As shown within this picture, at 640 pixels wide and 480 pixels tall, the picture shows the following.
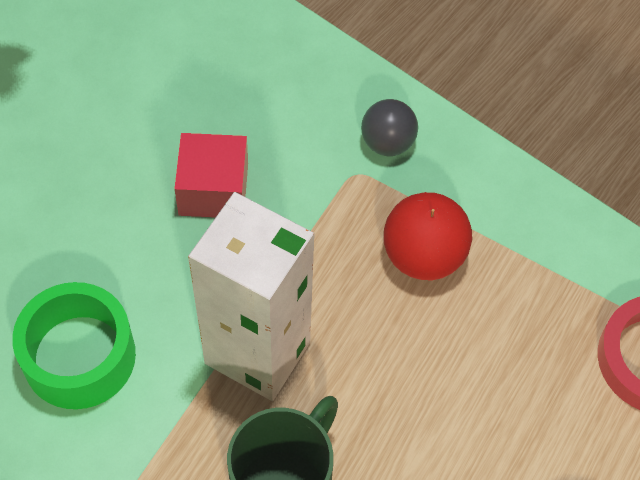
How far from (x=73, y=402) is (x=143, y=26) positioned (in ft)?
1.361

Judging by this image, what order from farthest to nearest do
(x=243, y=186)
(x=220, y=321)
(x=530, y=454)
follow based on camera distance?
(x=243, y=186) → (x=530, y=454) → (x=220, y=321)

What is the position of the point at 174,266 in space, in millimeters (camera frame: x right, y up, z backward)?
(-133, -24, -1107)

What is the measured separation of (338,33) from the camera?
123.9cm

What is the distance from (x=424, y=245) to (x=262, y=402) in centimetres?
19.4

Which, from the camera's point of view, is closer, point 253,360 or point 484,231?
point 253,360

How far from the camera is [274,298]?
2.883 ft

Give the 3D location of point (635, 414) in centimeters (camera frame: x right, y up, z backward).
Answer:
(27.2, -15.1, -104.7)

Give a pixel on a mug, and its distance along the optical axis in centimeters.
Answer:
[284, 445], 100.4 centimeters

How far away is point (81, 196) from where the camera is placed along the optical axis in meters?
1.140

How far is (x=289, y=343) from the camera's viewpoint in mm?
996

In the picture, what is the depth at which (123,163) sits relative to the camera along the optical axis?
1.159 metres

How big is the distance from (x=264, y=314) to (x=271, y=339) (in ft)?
0.137

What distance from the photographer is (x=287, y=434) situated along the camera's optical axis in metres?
0.979

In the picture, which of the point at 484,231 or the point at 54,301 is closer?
the point at 54,301

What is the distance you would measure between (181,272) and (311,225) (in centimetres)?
12.8

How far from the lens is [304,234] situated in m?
0.893

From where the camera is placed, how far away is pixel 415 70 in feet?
7.086

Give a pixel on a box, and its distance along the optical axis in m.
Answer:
(253, 294), 0.876 m
